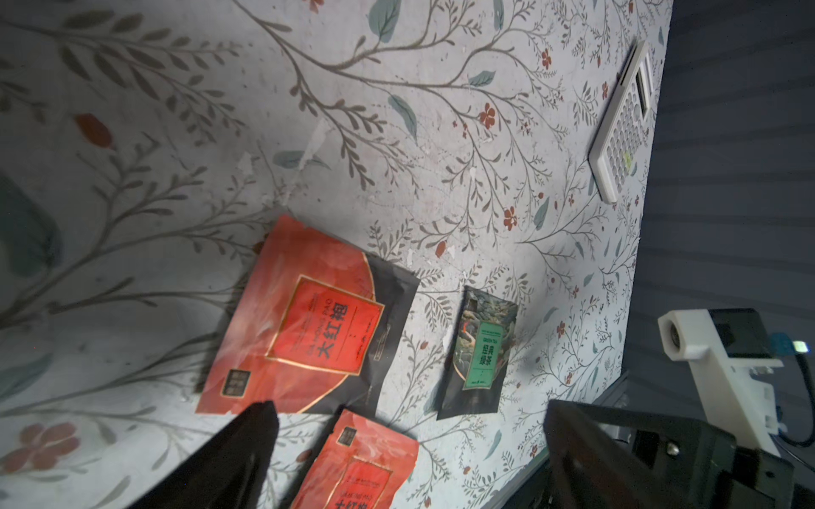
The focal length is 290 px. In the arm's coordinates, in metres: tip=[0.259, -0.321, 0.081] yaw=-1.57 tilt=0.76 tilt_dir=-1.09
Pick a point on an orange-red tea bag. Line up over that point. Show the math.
Orange-red tea bag: pixel (304, 325)
Going straight down, the gripper lands at: (329, 350)
Gap right in the image ~ -0.011 m
Gap up in the image ~ 0.014 m
Image right, in the arm's axes = (cos(yaw), sin(yaw)) = (cos(-1.57), sin(-1.57)) = (0.001, -1.000)
Image up, in the arm's axes = (-sin(yaw), cos(yaw)) = (1.000, 0.001)
Move = gap right * image right + gap up * image up = -0.011 * (0.001, -1.000) + 0.014 * (1.000, 0.001) = (0.014, 0.011) m
Goal = tip + move = (0.259, -0.321) + (0.014, 0.011) = (0.273, -0.310) m
Distance to move = sqrt(0.014**2 + 0.011**2) = 0.018 m
Lined up before the move (within 0.02 m)? 0.018 < 0.02, so yes
